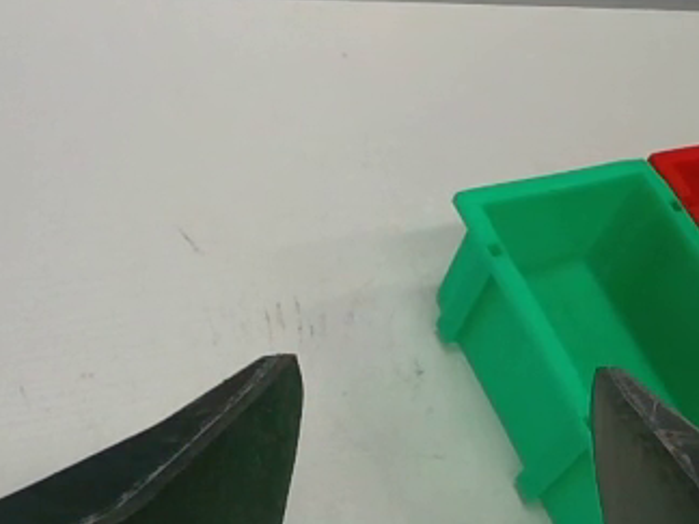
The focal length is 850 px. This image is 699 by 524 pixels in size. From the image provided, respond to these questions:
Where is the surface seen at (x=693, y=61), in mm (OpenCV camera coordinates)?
(265, -156, 629)

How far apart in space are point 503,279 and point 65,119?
25.5 centimetres

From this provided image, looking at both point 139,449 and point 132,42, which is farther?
point 132,42

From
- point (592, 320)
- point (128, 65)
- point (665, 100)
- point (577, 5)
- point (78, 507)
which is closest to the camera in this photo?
point (78, 507)

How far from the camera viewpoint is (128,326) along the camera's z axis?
1.341ft

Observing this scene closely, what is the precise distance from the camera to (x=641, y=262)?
43.8 cm

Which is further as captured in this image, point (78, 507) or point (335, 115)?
point (335, 115)

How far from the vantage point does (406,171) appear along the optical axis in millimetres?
500

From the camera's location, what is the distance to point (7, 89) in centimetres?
47.9

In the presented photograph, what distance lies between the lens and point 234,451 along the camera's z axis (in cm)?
11.4

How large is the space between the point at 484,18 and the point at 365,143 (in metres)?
0.17

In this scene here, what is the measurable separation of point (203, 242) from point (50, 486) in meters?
0.35

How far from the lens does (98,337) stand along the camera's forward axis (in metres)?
0.40

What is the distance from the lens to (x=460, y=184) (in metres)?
0.50

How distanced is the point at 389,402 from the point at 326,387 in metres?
0.03

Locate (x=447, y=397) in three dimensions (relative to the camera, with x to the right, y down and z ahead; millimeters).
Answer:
(49, 67, 417)

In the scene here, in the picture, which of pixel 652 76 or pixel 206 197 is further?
pixel 652 76

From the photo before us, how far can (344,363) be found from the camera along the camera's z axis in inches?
16.45

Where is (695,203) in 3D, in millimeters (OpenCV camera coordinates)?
(178, -30, 418)

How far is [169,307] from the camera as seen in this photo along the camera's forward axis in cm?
41.9

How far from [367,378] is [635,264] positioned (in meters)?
0.16

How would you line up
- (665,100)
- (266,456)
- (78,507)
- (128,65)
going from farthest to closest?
(665,100) > (128,65) > (266,456) > (78,507)

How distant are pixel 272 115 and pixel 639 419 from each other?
0.42 metres
